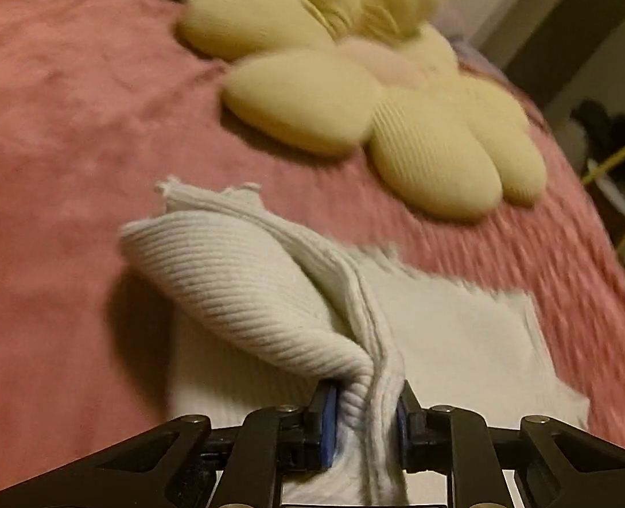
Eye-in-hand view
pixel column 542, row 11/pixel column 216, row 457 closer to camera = Pixel column 216, row 457.
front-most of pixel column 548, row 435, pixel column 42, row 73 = Pixel column 548, row 435.
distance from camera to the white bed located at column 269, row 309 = No white bed visible.
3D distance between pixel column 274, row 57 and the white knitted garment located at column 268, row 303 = 31 cm.
